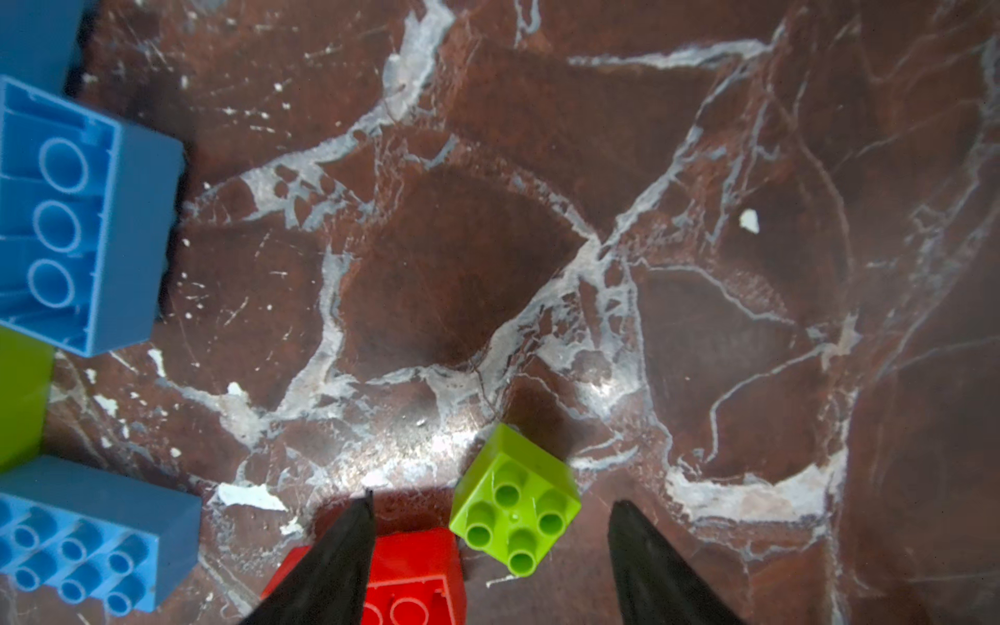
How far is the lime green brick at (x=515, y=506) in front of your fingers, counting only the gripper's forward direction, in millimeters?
Approximately 10 millimeters.
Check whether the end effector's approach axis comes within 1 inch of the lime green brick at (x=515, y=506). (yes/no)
yes
